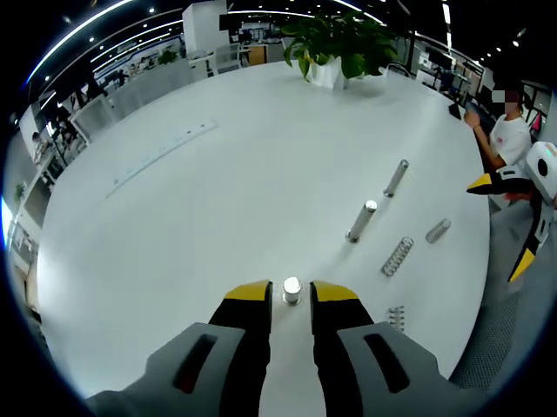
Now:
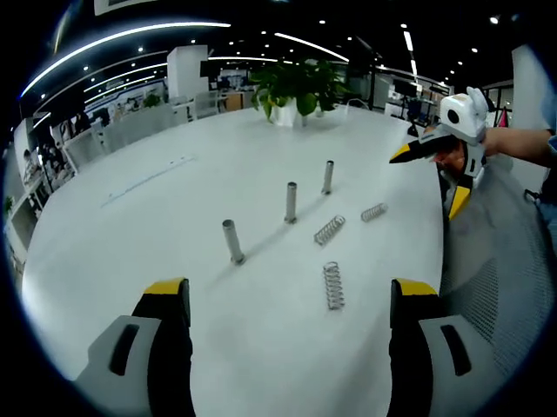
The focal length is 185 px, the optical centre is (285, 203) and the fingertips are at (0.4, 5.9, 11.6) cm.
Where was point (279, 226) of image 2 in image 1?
[341, 246]
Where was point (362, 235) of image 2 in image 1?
[427, 262]
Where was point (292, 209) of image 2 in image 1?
[359, 229]
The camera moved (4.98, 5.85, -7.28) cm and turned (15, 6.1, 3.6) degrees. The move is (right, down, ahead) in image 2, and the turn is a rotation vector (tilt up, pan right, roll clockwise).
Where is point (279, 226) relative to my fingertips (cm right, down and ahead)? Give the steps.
Match in image 1: (341, 246)
Lens distortion: small
Without the rotation = (341, 246) rotated by (-15, -6.1, -3.6) degrees = (329, 296)
Disparity in y = 296 − 226 = 70 px
Pixels from centre = 296 − 203 = 93 px
Depth = (focal length × move down − pixels from centre × move ahead) ÷ disparity = (185 × 5.85 − 93 × (-7.28)) ÷ 70 = (1082.25 − (-677.04)) ÷ 70 = 1759.29 ÷ 70 = 25.1 cm
Right of the camera = (x − centre x) × depth ÷ focal length = (279 − 285) × 25.1 ÷ 185 = -0.8 cm
Down from the camera = (y − centre y) × depth ÷ focal length = (226 − 203) × 25.1 ÷ 185 = 3.1 cm
Offset = (right, down, depth) − fingertips = (-0.8, 3.1, 25.1) − (0.4, 5.9, 11.6) = (-1.2, -2.8, 13.5) cm
Would the fingertips close on that exact spot? no
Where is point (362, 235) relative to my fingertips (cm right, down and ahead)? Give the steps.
Match in image 1: (427, 262)
Lens distortion: too large to triangulate
Estimated depth ≈ 23.1 cm
Right of the camera ≈ 10.4 cm
Down from the camera ≈ 4.3 cm
Offset = (right, down, depth) − fingertips = (10.4, 4.3, 23.1) − (0.4, 5.9, 11.6) = (10.0, -1.6, 11.5) cm
Would the fingertips close on that exact spot? no
